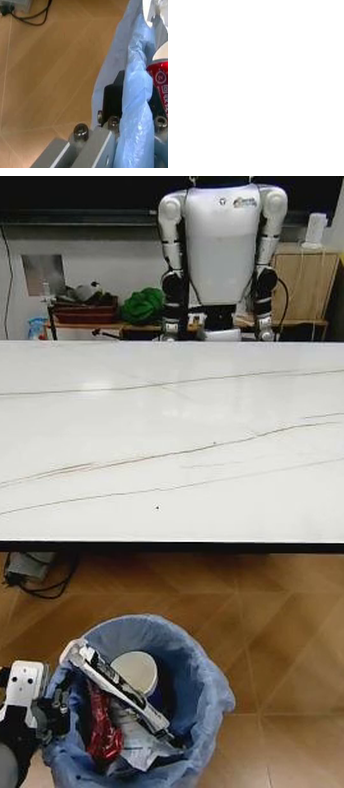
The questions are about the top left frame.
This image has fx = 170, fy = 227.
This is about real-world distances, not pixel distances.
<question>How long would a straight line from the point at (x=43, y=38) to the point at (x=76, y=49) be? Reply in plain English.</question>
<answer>I get 15.7cm.</answer>
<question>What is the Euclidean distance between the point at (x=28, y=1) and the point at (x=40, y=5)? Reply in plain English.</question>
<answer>Looks like 5.9cm.</answer>
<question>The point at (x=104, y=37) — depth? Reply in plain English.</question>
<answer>The depth is 82.5cm.</answer>
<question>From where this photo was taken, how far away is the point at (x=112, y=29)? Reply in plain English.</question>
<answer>The depth is 84.1cm.</answer>
